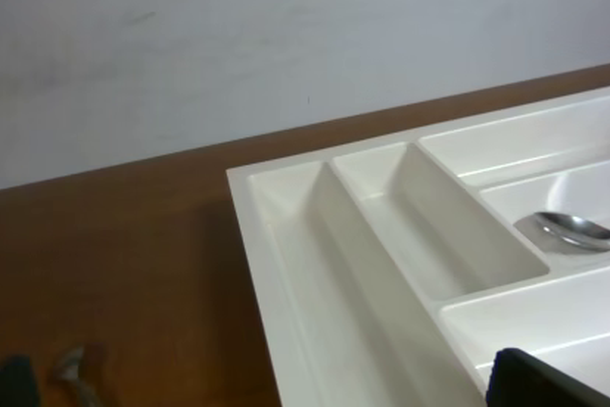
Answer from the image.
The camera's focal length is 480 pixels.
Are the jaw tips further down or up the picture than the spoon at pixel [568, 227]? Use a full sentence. The jaw tips are further down in the picture.
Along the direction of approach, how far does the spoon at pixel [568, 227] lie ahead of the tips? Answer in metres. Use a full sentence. The gripper's remaining advance to be level with the spoon at pixel [568, 227] is 0.250 m.
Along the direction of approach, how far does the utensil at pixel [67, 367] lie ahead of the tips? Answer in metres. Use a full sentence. The gripper's remaining advance to be level with the utensil at pixel [67, 367] is 0.169 m.
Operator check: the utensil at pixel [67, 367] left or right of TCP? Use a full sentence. With the gripper as reference, the utensil at pixel [67, 367] sits to the left.
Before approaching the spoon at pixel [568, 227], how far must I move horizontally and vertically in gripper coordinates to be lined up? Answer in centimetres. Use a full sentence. The gripper should go 23.1 cm to the right and 10.1 cm down.
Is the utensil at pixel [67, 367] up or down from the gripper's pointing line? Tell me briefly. Move down.
